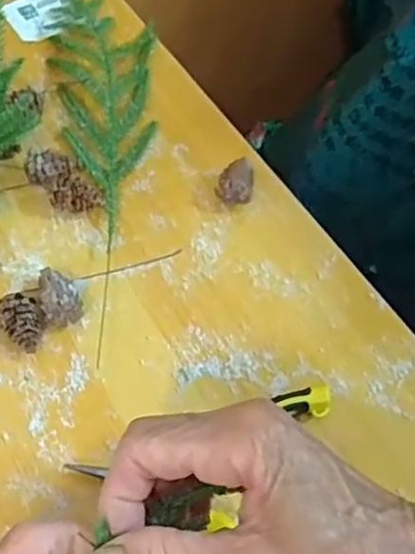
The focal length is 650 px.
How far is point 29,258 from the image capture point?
39.8 cm

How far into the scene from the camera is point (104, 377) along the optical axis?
1.184ft

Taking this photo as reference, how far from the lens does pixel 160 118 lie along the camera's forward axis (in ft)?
1.535

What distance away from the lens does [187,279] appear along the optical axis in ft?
1.313

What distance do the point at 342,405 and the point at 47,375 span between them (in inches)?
6.60

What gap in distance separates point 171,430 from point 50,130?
0.290 metres

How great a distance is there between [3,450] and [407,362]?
0.236 m

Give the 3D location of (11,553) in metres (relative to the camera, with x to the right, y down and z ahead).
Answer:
(-0.070, 0.099, 0.220)

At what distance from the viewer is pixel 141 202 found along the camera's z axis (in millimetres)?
429

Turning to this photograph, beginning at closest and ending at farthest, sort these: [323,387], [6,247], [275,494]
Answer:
1. [275,494]
2. [323,387]
3. [6,247]

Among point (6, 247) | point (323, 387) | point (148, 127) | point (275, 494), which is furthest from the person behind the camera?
point (148, 127)

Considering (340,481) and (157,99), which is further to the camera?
(157,99)

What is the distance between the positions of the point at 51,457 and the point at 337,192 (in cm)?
38.5

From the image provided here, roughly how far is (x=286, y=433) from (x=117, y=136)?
0.929 feet

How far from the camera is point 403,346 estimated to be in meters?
0.394

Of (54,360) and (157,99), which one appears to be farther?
(157,99)

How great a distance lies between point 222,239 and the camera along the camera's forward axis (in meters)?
0.419

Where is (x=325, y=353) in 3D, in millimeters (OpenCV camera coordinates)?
(68, 45, 384)

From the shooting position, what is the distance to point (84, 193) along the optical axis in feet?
1.336

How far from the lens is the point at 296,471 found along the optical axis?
0.710ft

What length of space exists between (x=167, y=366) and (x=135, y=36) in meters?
0.273

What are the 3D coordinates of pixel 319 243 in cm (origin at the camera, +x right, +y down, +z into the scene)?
(7.1, -2.1, 42.6)
